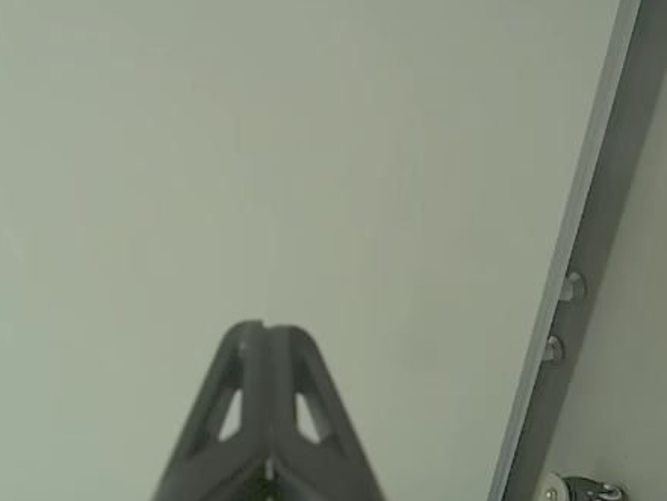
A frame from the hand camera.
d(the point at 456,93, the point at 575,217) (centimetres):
20.2
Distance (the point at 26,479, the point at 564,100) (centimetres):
69.7
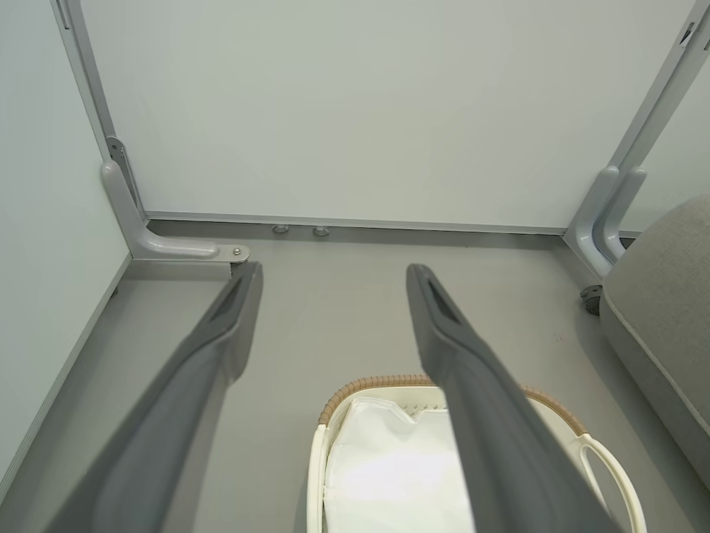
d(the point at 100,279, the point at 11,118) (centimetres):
26.5
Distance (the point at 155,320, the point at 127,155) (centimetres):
31.1
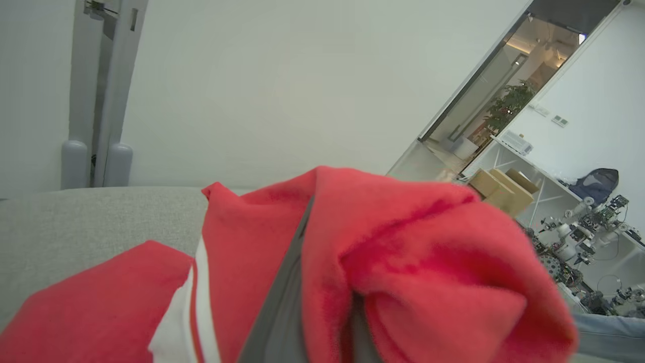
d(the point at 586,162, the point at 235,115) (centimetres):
392.6
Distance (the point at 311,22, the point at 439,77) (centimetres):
53.8
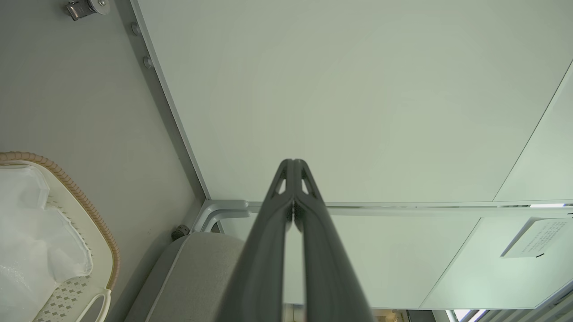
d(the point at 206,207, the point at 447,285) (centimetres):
137.5
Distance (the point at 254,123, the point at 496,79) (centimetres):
67.7
